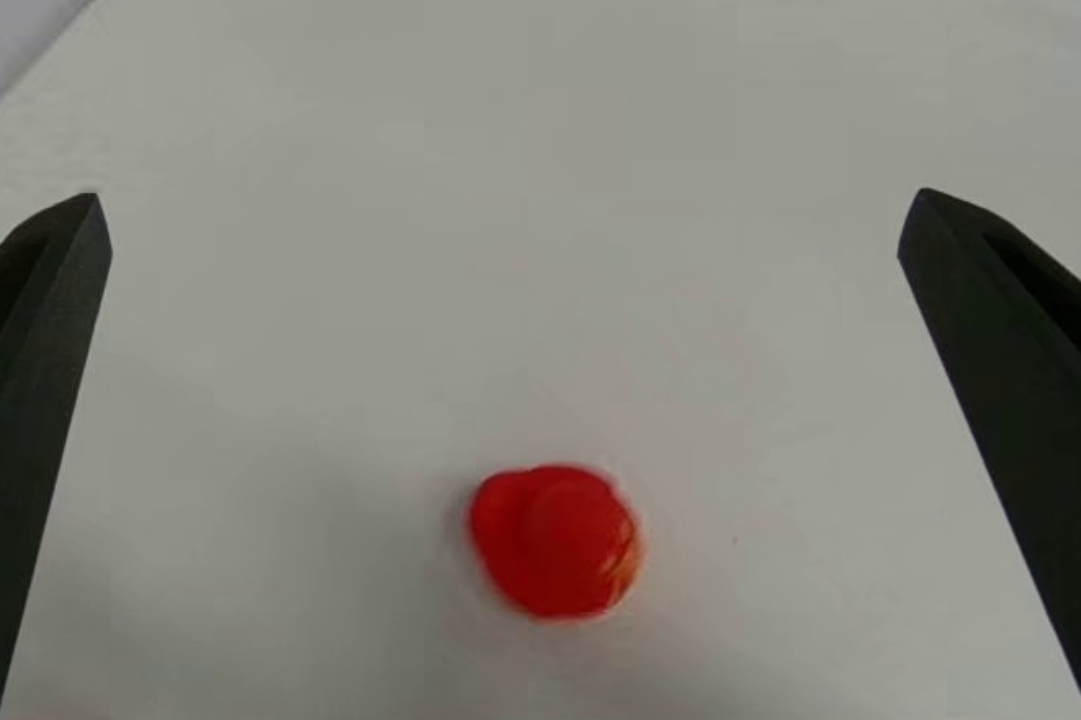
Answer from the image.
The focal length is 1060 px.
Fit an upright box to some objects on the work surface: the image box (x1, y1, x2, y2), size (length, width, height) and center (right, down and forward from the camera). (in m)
1. small red object: [468, 465, 641, 619]; [0.049, 0.036, 0.039]; [0.005, 0.053, 0.310] m

